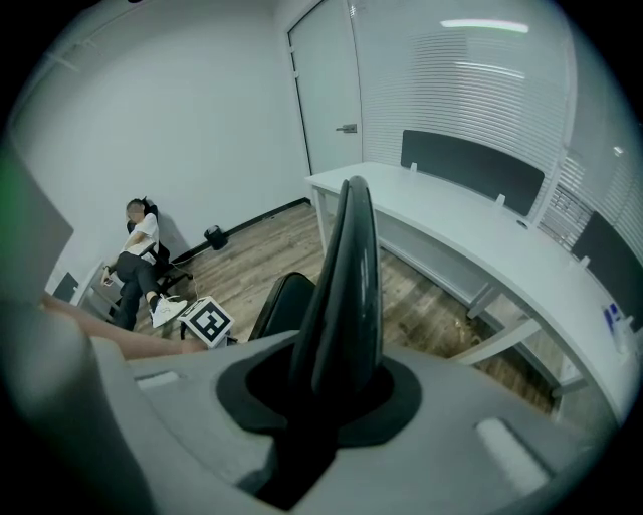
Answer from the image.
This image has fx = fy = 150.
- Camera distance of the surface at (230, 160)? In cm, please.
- I'd say 142.3 cm.
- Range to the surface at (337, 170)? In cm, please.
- About 93.0 cm.
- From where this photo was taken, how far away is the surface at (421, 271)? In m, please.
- I'd say 1.159 m.
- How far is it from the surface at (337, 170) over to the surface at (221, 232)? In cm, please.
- I'd say 168.1 cm.
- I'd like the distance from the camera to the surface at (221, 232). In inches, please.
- I'd estimate 69.2 in.
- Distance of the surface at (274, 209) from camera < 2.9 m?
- Yep.
